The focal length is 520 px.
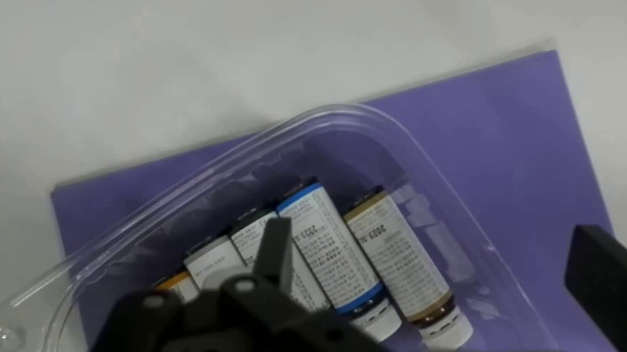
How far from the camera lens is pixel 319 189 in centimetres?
23.1

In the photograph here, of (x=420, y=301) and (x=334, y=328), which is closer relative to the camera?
(x=334, y=328)

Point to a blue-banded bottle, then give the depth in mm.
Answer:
(329,246), 225 mm

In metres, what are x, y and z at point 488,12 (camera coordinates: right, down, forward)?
(0.086, -0.080, 0.250)

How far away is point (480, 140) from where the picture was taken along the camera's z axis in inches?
9.70

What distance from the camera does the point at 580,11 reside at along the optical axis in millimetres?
246

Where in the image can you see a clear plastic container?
(334,110)

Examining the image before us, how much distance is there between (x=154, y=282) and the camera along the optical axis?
0.833ft

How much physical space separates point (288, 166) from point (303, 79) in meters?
0.04

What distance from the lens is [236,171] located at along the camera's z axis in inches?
10.08

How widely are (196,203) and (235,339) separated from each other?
151mm

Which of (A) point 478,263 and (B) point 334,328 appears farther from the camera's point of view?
(A) point 478,263

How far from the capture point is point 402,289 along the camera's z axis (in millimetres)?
225

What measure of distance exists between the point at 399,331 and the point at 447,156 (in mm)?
87

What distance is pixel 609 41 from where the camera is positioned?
243 millimetres

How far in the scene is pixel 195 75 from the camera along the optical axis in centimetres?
26.2

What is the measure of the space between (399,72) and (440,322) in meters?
0.12

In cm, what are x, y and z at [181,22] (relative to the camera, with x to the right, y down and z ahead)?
(-6.6, -7.7, 26.5)

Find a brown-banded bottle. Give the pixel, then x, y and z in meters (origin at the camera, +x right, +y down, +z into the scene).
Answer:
(400, 256), at (0.038, 0.036, 0.224)

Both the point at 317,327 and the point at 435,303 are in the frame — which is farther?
the point at 435,303
